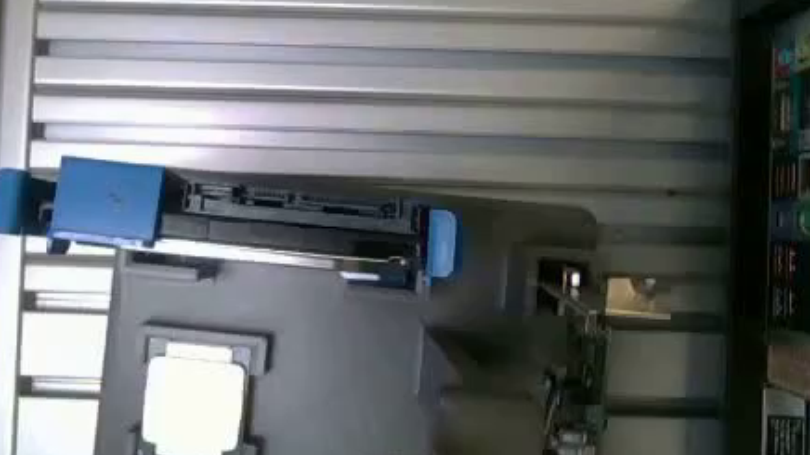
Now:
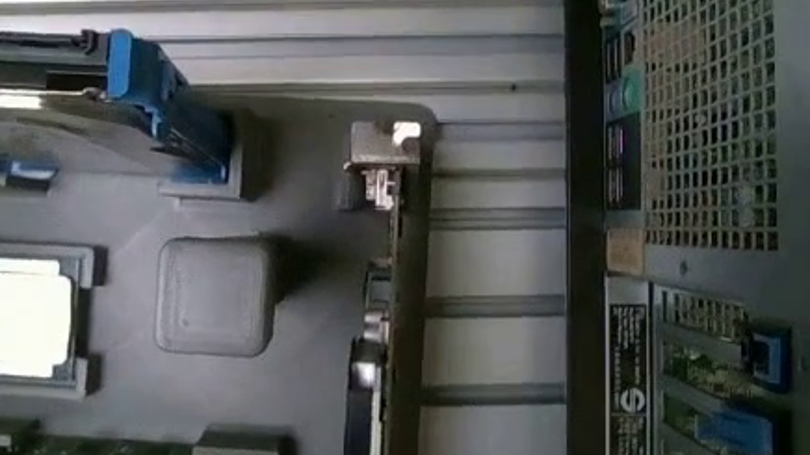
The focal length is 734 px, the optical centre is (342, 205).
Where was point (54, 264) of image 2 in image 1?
[226, 352]
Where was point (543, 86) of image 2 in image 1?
[701, 193]
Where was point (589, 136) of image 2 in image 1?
[754, 251]
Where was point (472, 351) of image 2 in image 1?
[623, 450]
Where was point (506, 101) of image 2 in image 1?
[662, 205]
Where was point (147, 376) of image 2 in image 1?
out of view
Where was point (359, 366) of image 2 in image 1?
out of view
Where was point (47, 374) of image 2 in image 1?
out of view
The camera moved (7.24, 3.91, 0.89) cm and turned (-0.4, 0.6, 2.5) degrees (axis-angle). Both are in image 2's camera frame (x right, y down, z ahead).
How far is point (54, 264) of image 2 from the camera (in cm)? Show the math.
Same point in image 1: (226, 352)
Lens distortion: small
With the camera's turn undone = (226, 352) rotated by (0.4, -0.6, -2.5) degrees = (225, 352)
Parallax in x = 225 − 54 = 171 px
Pixels from centre = 225 − 342 = -117 px
Depth = (focal length × move right − pixels from centre × move ahead) ÷ parallax = (734 × 7.24 − (-117) × 0.89) ÷ 171 = (5314.16 − (-104.13)) ÷ 171 = 5418.29 ÷ 171 = 31.7 cm
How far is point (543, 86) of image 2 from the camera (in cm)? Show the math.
Same point in image 1: (701, 193)
Lens distortion: small
With the camera's turn undone = (701, 193) rotated by (0.4, -0.6, -2.5) degrees = (691, 173)
Parallax in x = 691 − 543 = 148 px
Pixels from centre = 691 − 342 = 349 px
Depth = (focal length × move right − pixels from centre × move ahead) ÷ parallax = (734 × 7.24 − 349 × 0.89) ÷ 148 = (5314.16 − 310.61) ÷ 148 = 5003.55 ÷ 148 = 33.8 cm
